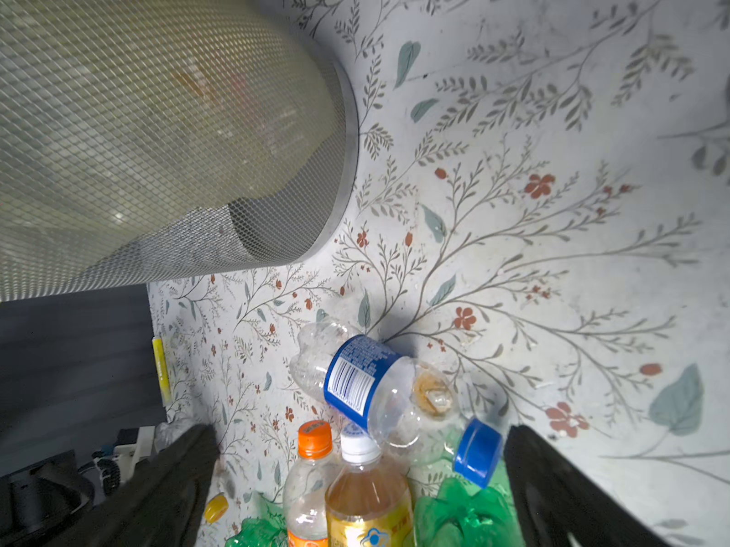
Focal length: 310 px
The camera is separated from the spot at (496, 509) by 187mm.
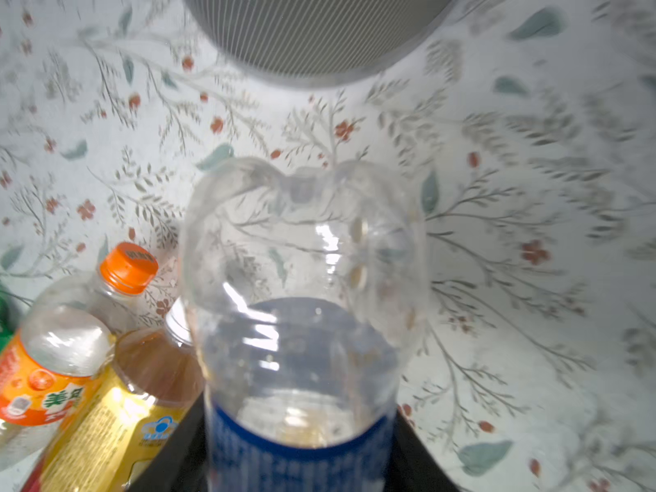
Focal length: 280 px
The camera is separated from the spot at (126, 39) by 213mm.
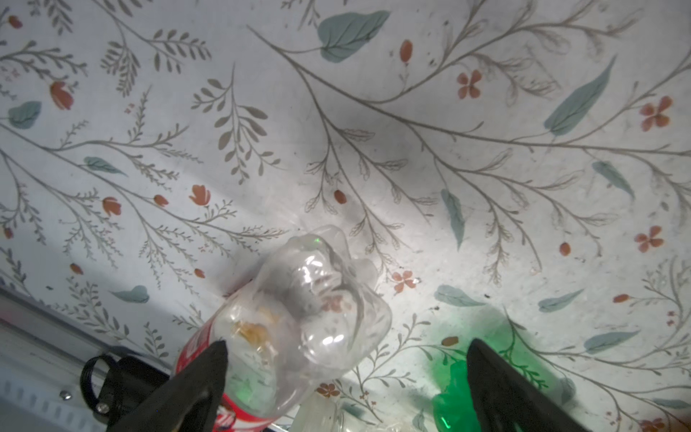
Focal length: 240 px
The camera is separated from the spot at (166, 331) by 174mm.
